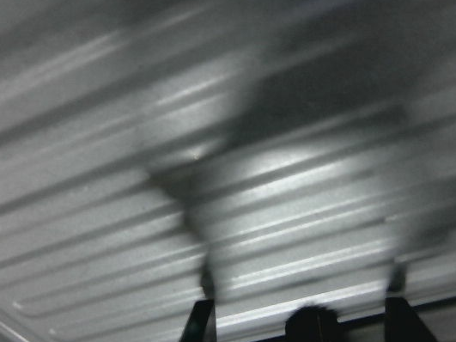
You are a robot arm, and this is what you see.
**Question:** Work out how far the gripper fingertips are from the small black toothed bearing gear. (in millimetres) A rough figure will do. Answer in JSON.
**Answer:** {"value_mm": 10}

